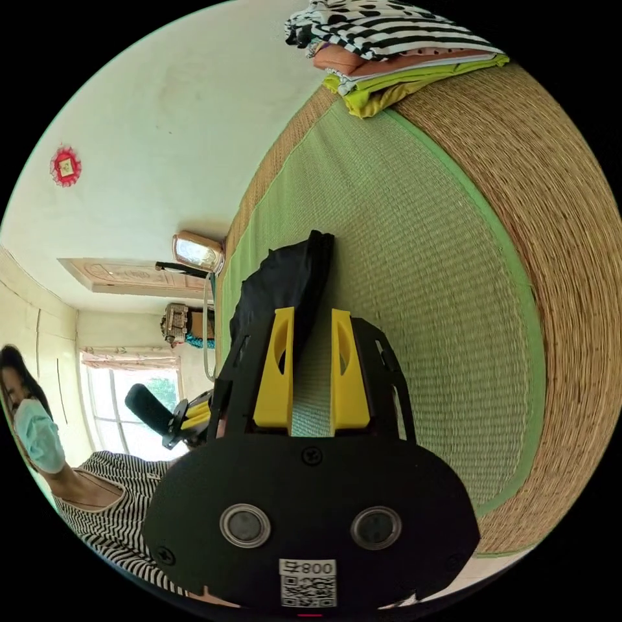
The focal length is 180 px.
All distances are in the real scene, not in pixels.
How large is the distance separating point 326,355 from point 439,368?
0.460 feet

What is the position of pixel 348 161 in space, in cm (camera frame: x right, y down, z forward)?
(5.7, -22.9, 20.9)

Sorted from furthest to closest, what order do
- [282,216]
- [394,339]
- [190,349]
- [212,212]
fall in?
[190,349]
[212,212]
[282,216]
[394,339]

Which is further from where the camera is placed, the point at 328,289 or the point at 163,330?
the point at 163,330

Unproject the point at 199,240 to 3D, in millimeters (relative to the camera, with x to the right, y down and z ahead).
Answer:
(-656, -446, 915)

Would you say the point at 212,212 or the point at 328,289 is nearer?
the point at 328,289

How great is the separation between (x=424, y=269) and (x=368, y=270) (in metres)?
0.063

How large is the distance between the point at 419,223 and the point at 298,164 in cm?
34.4

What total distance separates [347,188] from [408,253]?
0.141 metres

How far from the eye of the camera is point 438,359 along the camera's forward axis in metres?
0.121

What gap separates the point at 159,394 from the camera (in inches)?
91.89

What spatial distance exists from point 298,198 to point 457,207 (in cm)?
29.7

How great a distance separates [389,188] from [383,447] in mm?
223

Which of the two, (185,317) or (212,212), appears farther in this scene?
(185,317)

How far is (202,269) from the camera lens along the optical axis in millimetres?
1192

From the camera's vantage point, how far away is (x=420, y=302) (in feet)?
0.450

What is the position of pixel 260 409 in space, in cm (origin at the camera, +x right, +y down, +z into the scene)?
(-1.9, 3.6, 6.3)

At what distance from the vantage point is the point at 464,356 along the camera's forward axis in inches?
4.09

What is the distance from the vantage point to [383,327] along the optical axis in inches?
6.62

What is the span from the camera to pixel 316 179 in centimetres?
27.3

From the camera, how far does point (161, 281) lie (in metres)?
1.593

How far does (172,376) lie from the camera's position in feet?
8.237

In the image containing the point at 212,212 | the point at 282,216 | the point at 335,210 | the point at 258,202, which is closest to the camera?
the point at 335,210
